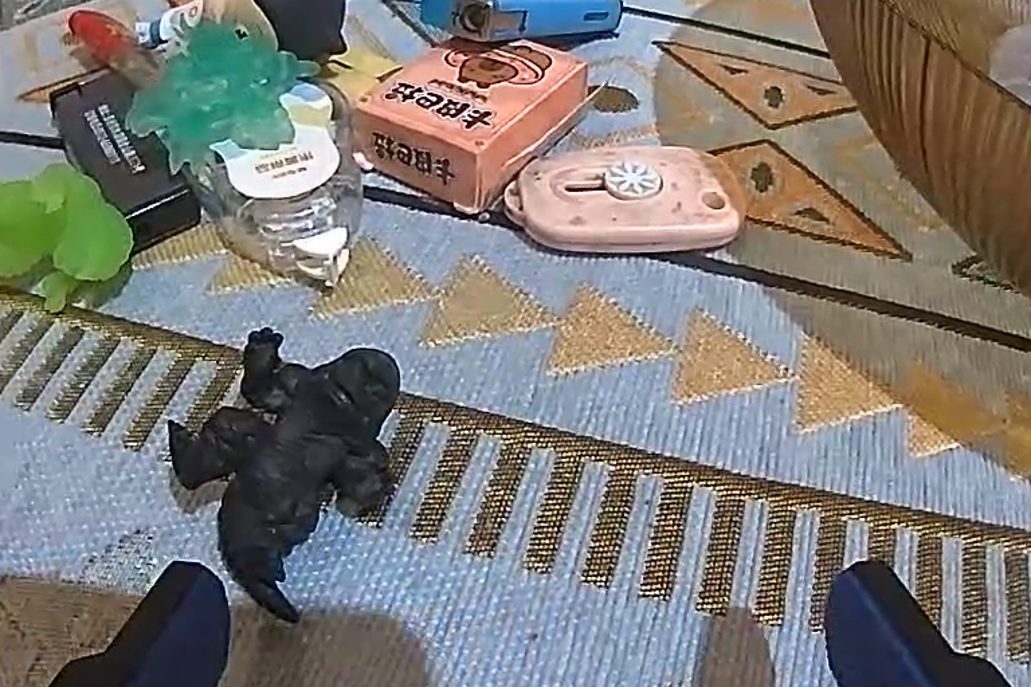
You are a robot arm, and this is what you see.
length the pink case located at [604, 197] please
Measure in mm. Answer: I'd say 56 millimetres.
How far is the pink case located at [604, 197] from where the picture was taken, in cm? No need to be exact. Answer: Approximately 20 centimetres.
